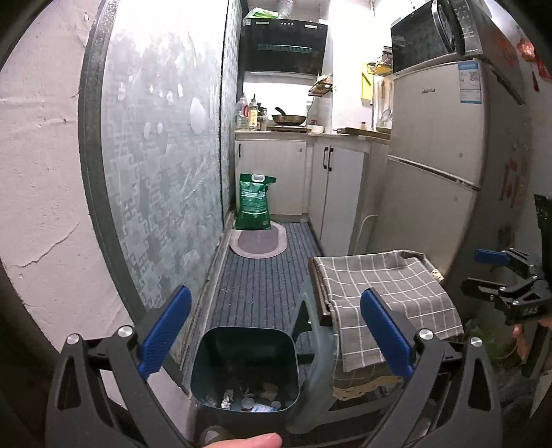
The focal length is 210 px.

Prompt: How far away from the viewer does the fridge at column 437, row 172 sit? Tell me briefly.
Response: Looks like 39.8 cm.

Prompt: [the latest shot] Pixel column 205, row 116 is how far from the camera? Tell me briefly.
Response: That's 75.0 cm.

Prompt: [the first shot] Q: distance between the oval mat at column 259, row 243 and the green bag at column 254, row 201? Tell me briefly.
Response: It comes to 32.9 cm.

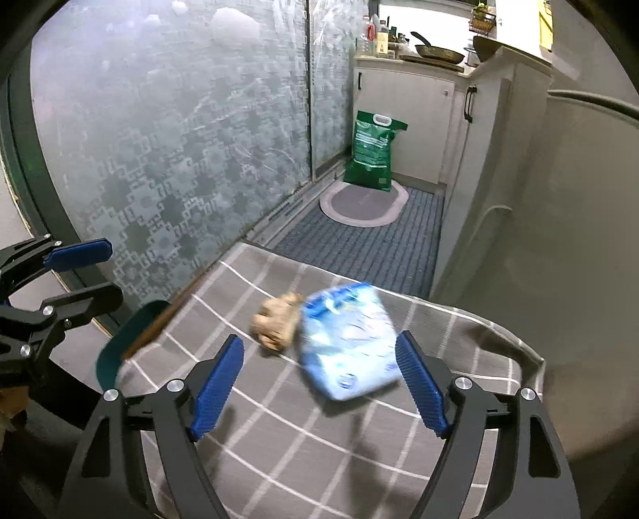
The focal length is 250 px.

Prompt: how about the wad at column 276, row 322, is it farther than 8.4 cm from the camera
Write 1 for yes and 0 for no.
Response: 1

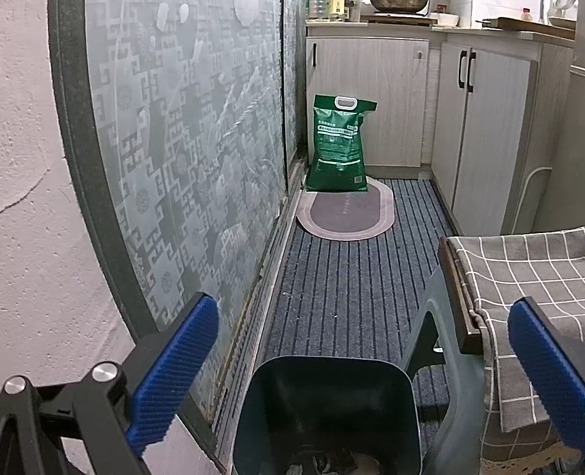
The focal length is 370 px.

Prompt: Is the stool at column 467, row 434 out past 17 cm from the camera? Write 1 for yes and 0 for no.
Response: 1

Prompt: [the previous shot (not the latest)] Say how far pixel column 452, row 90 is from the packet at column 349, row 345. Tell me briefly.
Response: 130.5 cm or so.

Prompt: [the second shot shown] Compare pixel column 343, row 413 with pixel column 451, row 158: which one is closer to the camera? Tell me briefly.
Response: Looks like pixel column 343, row 413.

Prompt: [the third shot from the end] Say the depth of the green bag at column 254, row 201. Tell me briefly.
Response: I'd estimate 156.6 cm.

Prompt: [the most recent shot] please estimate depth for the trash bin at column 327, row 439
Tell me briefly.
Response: Its depth is about 61.2 cm.

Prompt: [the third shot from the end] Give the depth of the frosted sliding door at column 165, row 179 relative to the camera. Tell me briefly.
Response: I'd say 47.1 cm.

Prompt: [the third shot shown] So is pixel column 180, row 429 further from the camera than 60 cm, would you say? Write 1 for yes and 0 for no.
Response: 0

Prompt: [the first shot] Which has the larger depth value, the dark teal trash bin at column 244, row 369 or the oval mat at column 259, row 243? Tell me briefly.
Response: The oval mat is the farther one.

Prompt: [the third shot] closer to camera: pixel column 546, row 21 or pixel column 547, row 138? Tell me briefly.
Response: Pixel column 547, row 138, it seems.

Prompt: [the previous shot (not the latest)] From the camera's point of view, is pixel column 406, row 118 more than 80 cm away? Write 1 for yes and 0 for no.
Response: 1

